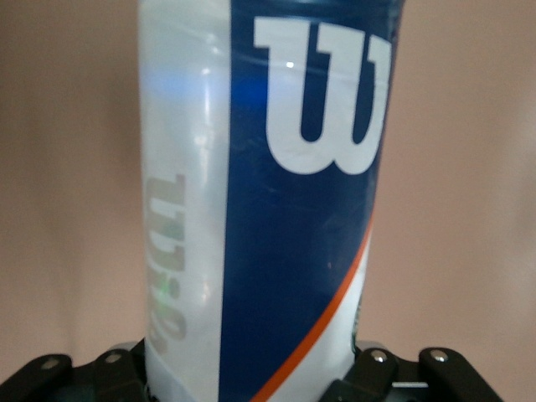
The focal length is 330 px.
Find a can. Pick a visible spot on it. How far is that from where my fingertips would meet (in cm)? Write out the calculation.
Where the fingertips would meet: pixel (248, 320), depth: about 16.4 cm
Can: pixel (265, 94), depth: about 8.0 cm
Forward = object depth - fingertip depth = 8.0 - 16.4 = -8.4 cm
Right of the fingertips: about 1.0 cm
Down from the fingertips: about -8.7 cm
Straight-line distance = sqrt(forward^2 + right^2 + down^2) = sqrt((-8.4)^2 + 1.0^2 + (-8.7)^2) = 12.1 cm
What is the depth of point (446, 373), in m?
0.092
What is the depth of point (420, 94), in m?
0.283
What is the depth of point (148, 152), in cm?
9.1
